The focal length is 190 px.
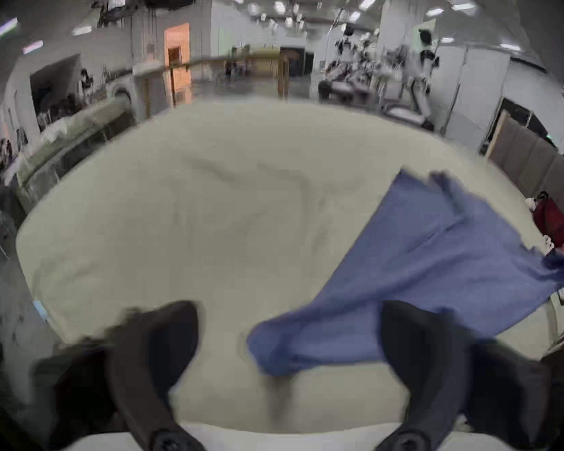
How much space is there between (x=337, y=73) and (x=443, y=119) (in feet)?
6.98

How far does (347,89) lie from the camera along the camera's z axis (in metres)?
2.84

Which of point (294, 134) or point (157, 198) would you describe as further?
point (294, 134)

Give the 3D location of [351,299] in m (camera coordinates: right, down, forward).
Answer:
(0.077, 0.084, 0.199)

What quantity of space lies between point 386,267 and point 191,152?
0.48m

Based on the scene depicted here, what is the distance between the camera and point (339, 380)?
147 mm

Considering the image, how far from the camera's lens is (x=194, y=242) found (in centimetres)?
25.2

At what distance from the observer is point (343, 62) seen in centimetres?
252.7

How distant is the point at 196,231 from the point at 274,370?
206 millimetres

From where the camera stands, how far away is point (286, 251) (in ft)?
0.81

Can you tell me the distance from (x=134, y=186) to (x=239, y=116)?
0.49 metres

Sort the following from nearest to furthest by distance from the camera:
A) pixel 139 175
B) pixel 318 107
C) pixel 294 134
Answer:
pixel 139 175, pixel 294 134, pixel 318 107

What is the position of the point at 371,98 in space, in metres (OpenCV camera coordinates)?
(2.148, -3.053, 3.678)

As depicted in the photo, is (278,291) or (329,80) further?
(329,80)

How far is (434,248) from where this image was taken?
0.803 feet

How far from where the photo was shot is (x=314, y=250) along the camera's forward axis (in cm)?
25.0

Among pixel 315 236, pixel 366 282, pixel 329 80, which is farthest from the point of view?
pixel 329 80

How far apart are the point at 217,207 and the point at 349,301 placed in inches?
9.18

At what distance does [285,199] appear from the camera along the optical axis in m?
0.32

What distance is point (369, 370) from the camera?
0.15 m

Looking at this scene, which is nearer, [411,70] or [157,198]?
[157,198]

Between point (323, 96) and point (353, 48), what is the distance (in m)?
1.15

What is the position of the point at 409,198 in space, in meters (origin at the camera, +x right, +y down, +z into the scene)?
(0.255, -0.052, 0.330)
